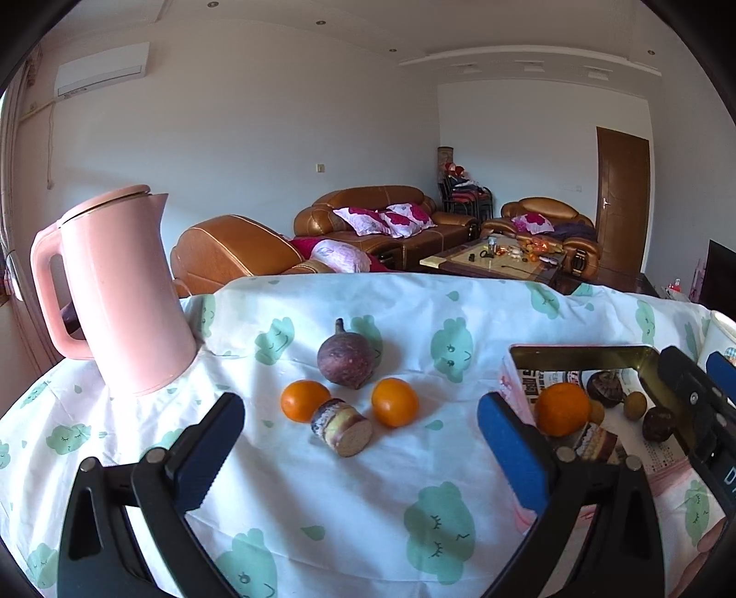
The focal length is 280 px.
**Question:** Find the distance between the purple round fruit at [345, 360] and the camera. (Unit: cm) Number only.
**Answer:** 23

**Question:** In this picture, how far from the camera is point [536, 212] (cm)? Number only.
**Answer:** 307

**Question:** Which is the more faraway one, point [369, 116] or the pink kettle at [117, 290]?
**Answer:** point [369, 116]

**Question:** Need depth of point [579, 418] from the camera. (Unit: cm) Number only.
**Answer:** 15

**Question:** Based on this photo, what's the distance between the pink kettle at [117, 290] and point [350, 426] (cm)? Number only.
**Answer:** 25

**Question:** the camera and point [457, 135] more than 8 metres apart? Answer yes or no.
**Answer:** No.

